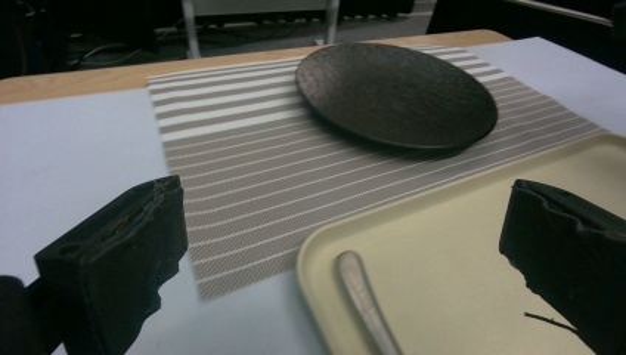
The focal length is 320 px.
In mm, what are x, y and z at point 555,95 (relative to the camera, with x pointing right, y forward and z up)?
(316, 410, 106)

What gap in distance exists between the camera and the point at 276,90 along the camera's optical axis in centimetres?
34.7

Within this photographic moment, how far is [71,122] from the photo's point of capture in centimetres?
27.8

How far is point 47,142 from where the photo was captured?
0.257 m

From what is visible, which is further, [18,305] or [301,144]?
[301,144]

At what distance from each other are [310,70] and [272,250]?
0.215m

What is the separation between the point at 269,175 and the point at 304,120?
84mm

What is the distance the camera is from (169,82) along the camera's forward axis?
0.343m

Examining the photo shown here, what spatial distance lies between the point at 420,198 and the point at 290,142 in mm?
120

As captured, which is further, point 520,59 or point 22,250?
point 520,59

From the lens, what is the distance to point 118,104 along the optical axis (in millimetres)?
304

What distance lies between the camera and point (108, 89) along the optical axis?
1.132 ft

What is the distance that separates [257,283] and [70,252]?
142 millimetres

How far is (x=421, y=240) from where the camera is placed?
0.721ft

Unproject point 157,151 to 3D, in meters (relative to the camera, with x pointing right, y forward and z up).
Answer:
(-0.127, 0.262, 0.021)

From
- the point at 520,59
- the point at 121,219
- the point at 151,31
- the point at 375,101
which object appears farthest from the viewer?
the point at 151,31

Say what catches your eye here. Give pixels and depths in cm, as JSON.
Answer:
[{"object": "tray", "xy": [443, 250], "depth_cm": 21.5}, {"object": "fork", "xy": [362, 295], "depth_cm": 18.4}, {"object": "white sheet", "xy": [67, 156], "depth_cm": 24.8}]

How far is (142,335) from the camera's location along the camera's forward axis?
163mm
